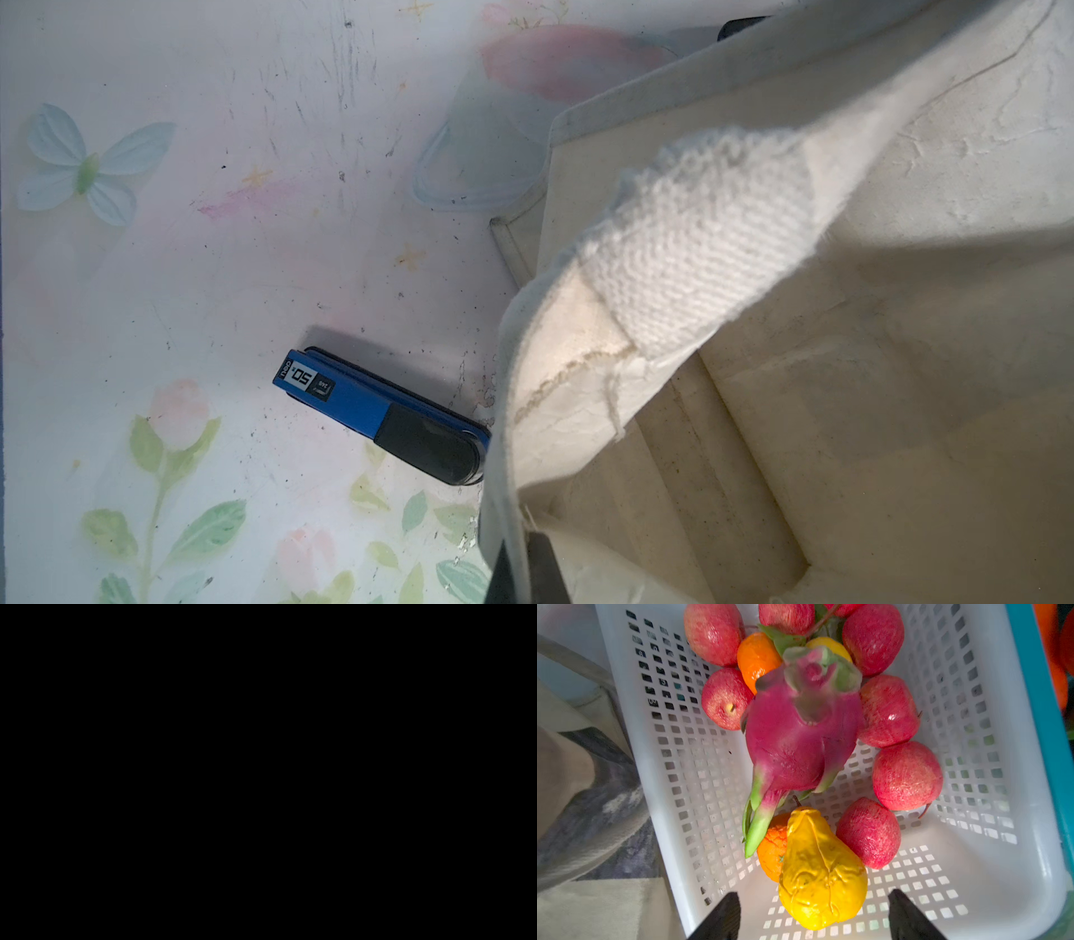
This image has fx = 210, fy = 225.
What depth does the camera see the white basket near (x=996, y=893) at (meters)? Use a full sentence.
Seen from the camera, the white basket near (x=996, y=893) lies at a depth of 0.14 metres.
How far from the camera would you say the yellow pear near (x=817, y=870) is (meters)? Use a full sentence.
The yellow pear near (x=817, y=870) lies at roughly 0.15 metres from the camera.
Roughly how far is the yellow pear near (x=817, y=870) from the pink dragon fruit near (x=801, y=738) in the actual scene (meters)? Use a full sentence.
In the real scene, the yellow pear near (x=817, y=870) and the pink dragon fruit near (x=801, y=738) are separated by 0.09 metres, point to point.
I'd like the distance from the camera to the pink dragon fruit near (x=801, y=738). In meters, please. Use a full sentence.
The pink dragon fruit near (x=801, y=738) lies at roughly 0.14 metres from the camera.
